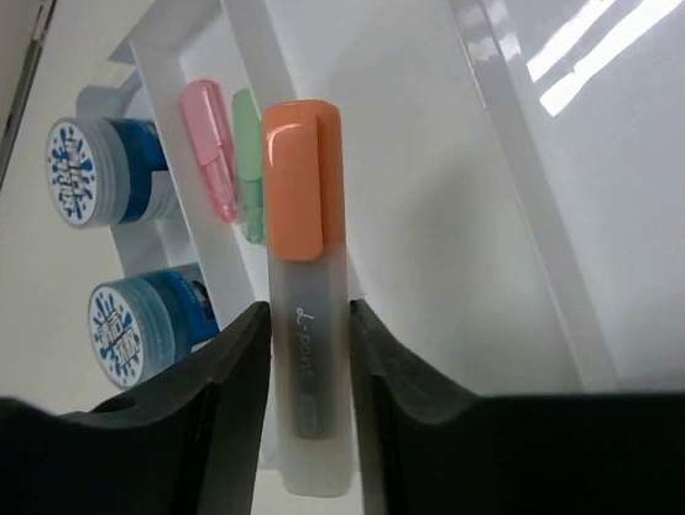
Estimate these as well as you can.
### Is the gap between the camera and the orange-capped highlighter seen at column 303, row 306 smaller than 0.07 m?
no

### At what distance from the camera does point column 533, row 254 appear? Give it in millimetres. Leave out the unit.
197

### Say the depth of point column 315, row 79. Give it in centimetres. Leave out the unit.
24.1

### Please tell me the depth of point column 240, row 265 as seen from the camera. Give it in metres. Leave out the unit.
0.295

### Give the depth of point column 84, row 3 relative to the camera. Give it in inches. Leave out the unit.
14.6

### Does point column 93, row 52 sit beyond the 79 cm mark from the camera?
no

